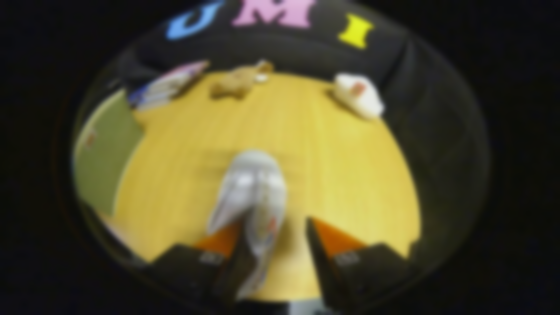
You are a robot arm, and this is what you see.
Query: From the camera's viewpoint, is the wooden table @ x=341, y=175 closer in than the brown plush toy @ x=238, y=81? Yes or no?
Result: Yes
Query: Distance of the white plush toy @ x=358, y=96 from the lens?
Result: Approx. 320 mm
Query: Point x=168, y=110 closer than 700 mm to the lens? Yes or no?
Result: Yes
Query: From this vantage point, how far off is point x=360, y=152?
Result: Approx. 303 mm
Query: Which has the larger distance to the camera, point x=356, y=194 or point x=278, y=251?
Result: Point x=356, y=194
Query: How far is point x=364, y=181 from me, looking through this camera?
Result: Approx. 259 mm
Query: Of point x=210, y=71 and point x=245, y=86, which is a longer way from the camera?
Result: Point x=210, y=71
